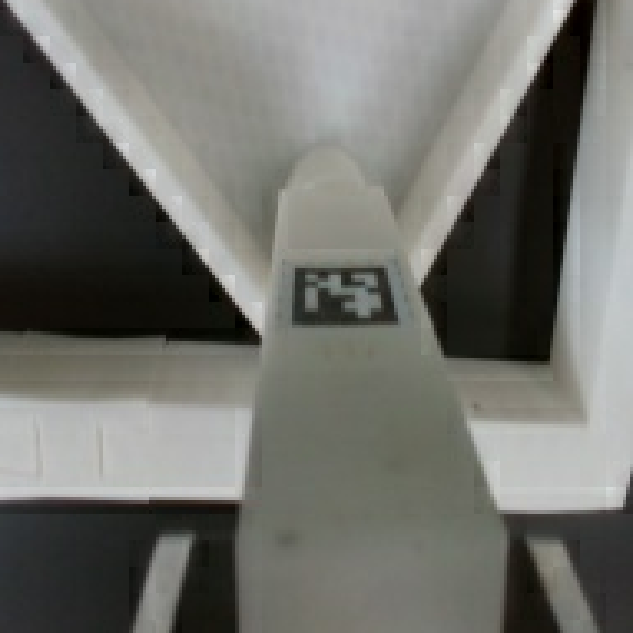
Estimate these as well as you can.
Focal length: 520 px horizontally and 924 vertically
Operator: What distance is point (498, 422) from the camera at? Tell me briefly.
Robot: Maybe 18.4 centimeters.
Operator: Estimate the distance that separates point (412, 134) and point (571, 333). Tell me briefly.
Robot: Best guess: 7.4 centimeters.
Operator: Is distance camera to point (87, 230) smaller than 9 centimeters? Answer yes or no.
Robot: No
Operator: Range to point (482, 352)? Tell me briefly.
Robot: It's roughly 21.2 centimeters from the lens.
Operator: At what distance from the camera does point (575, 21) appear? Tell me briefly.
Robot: Depth: 18.7 centimeters.
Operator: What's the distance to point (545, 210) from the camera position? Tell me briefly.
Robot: Roughly 20.1 centimeters from the viewpoint.
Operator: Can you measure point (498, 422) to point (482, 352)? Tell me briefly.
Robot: That's roughly 3.1 centimeters.
